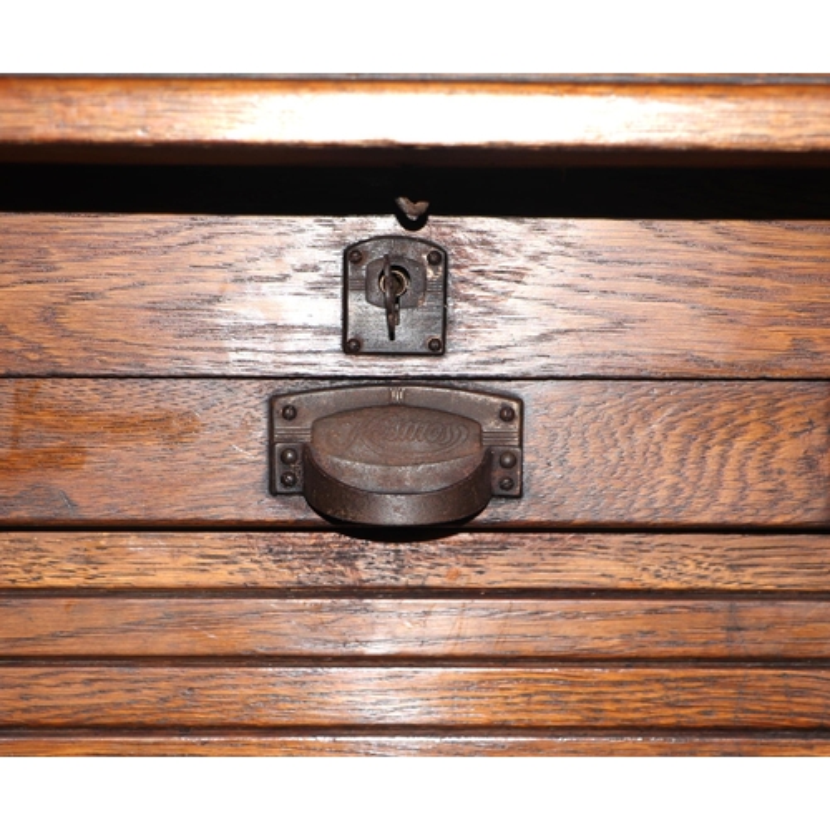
object width the metal lock plate: 1.6 in
true length of the iron hardware located at <397, 452>: 3.8 in
Distance (the iron hardware located at <397, 452>, the metal lock plate located at <395, 296>): 2.4 in
the metal lock plate z-depth: 24.8 in
